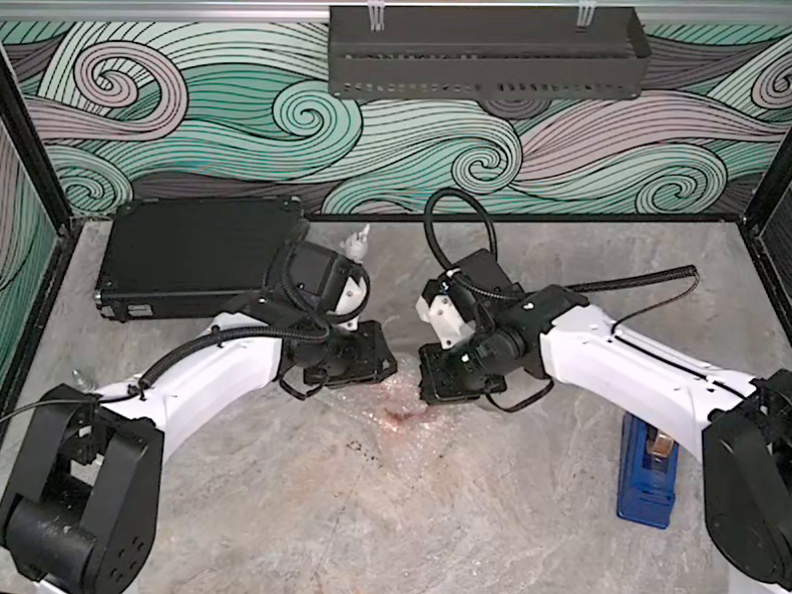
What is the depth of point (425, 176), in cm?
121.3
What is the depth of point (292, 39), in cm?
102.7
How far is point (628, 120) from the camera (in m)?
1.136
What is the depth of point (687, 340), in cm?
108.5
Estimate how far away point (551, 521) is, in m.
0.904
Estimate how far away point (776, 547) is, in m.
0.489
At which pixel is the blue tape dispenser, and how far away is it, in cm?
(646, 492), 85.8 cm
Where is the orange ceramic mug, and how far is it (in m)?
(395, 414), 0.882 m
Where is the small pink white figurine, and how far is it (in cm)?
(355, 246), 109.8 cm
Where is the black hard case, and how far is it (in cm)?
(172, 245), 113.4 cm
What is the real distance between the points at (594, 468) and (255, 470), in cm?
44.0
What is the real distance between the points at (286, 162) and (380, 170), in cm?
15.6
